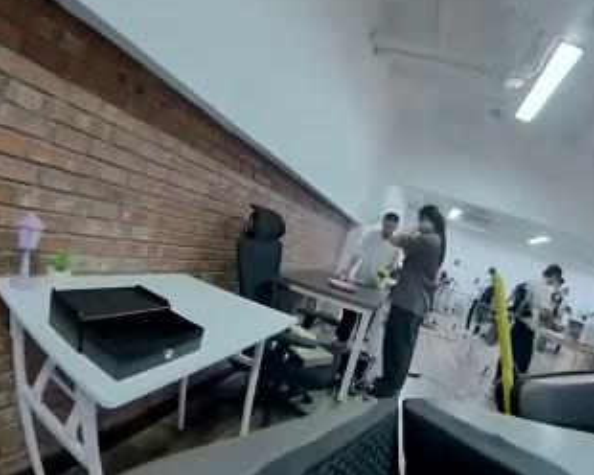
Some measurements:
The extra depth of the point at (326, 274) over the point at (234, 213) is 4.0ft.
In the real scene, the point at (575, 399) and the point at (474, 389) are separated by 10.9ft, point to point.
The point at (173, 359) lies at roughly 1.9ft from the camera.
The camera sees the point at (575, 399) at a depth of 0.3ft.
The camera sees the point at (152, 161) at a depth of 3.5ft.
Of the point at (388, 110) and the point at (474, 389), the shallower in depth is the point at (474, 389).
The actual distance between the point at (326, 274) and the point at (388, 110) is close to 7.1ft.
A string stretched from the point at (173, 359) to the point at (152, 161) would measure 2.5ft.
